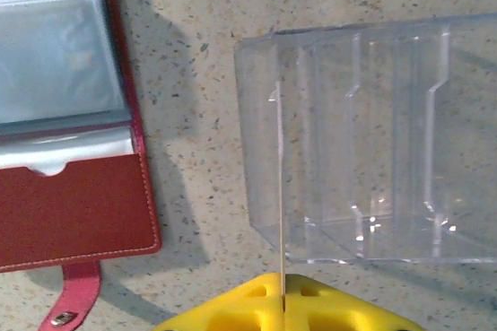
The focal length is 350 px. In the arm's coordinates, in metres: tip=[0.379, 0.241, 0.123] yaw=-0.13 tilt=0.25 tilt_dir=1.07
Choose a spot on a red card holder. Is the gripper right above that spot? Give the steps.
Red card holder: at (79, 216)
Where the gripper would land: (265, 178)
Gap right in the picture ≈ -0.104 m
Gap up in the picture ≈ -0.017 m
Picture right, in the arm's axes = (cos(yaw), sin(yaw)) = (cos(-0.13), sin(-0.13)) = (0.992, -0.130)
Picture up, in the arm's axes = (-sin(yaw), cos(yaw)) = (0.130, 0.992)
Move = gap right × picture right + gap up × picture up = -0.104 × (0.992, -0.130) + (-0.017) × (0.130, 0.992) = (-0.105, -0.003) m
New position = tip + move = (0.379, 0.241) + (-0.105, -0.003) = (0.274, 0.238) m
Length of the move = √((-0.105)² + (-0.003)²) = 0.105 m
Lined up (within 0.02 m)? 0.105 ≥ 0.02, so no
